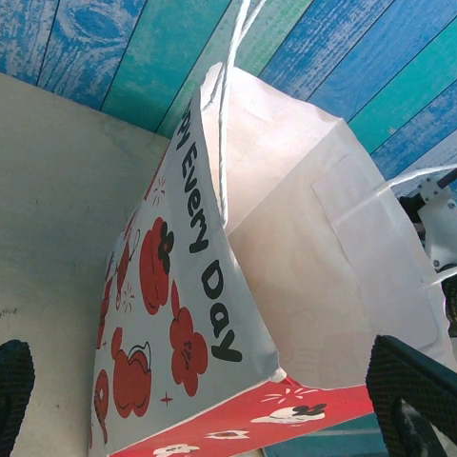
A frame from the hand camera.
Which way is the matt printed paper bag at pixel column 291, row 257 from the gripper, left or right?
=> right
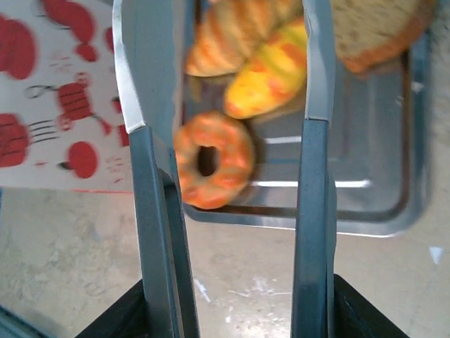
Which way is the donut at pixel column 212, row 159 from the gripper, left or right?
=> left
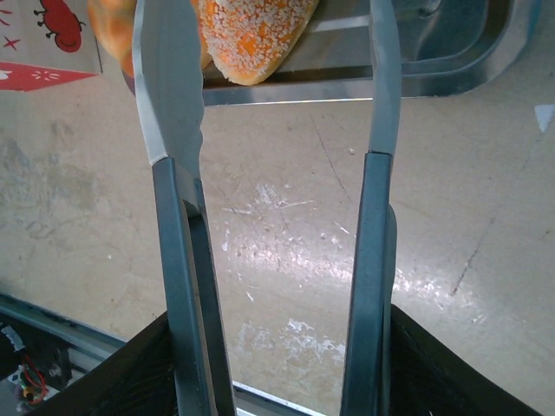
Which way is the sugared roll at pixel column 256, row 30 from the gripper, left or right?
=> left
